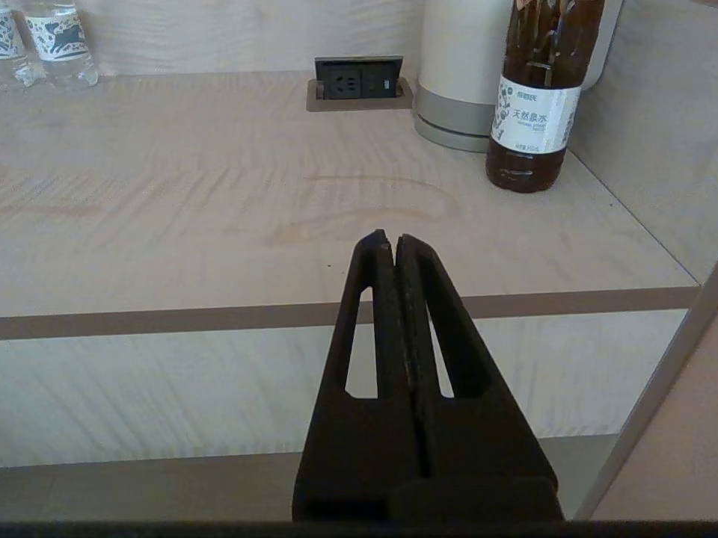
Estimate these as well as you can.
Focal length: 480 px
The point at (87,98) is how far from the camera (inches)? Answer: I'd estimate 24.1 inches.
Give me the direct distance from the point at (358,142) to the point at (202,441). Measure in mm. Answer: Around 317 millimetres.
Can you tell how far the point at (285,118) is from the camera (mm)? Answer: Roughly 554 millimetres.
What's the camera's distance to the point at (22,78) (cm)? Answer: Estimated at 63.9 centimetres.
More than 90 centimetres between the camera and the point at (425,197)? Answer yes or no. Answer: No.
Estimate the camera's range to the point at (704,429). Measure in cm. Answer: Approximately 33.8 centimetres.
